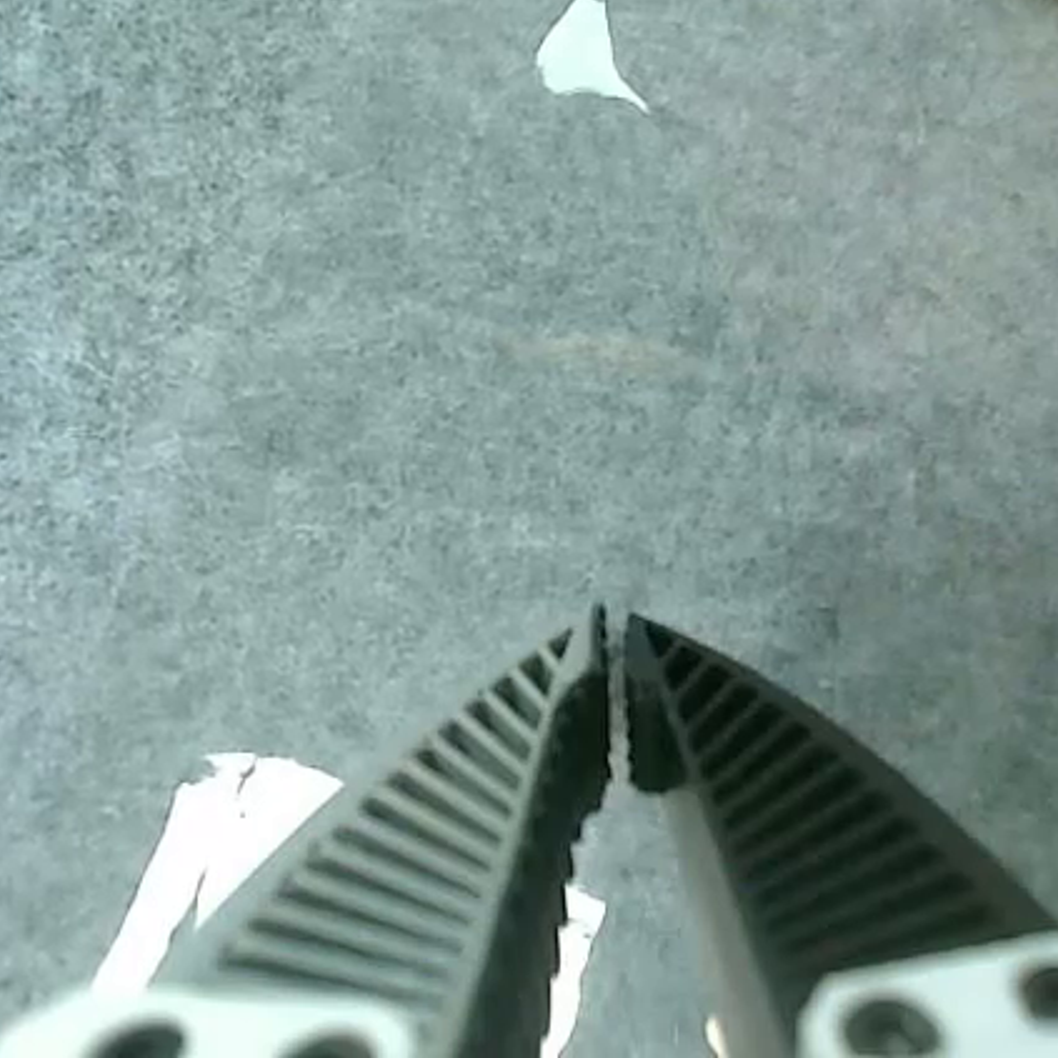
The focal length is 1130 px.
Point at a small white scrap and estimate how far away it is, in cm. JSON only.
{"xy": [584, 51], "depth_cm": 20.2}
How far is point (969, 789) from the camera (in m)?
0.18
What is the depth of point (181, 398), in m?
0.20
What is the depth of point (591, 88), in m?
0.20
